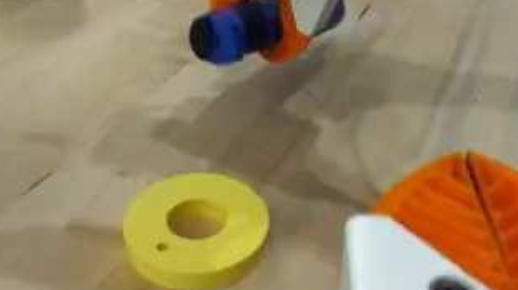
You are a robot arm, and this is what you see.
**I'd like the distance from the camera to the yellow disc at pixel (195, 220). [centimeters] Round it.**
Approx. 39 centimeters

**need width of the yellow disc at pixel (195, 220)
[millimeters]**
Approx. 85 millimeters

